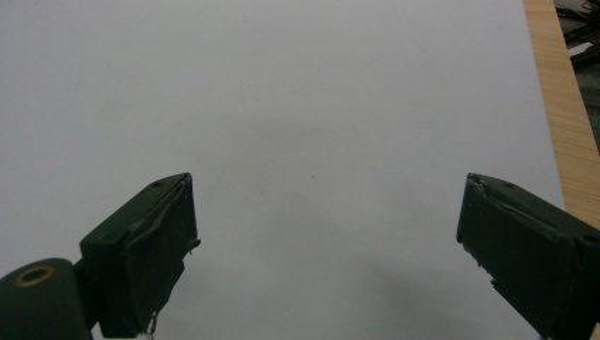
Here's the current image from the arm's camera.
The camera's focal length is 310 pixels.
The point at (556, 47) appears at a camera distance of 24.0 centimeters.
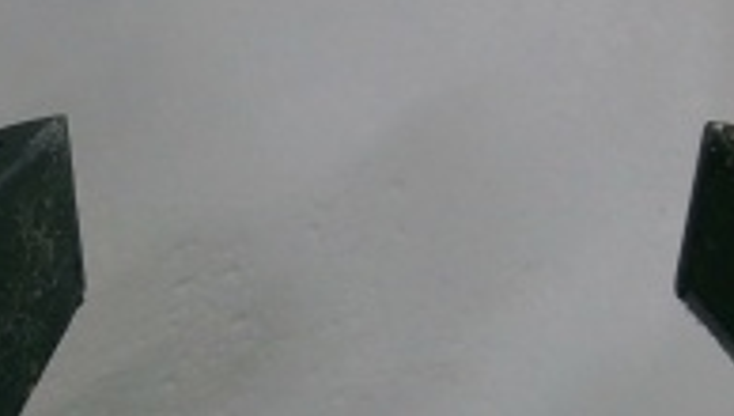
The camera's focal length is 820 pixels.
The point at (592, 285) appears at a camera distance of 16.5 centimeters.
